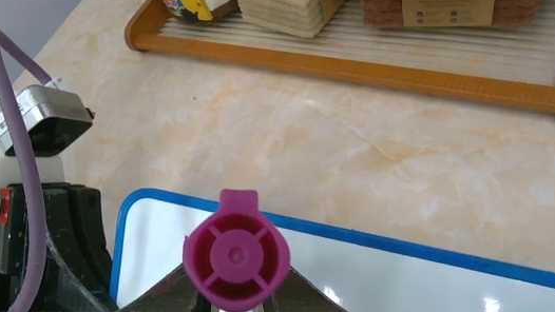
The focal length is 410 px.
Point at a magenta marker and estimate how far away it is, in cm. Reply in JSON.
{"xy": [236, 256], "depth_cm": 7.0}
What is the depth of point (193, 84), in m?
0.492
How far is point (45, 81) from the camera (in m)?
0.272
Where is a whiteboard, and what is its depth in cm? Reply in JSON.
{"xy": [384, 278], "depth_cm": 18.2}
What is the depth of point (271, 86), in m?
0.450
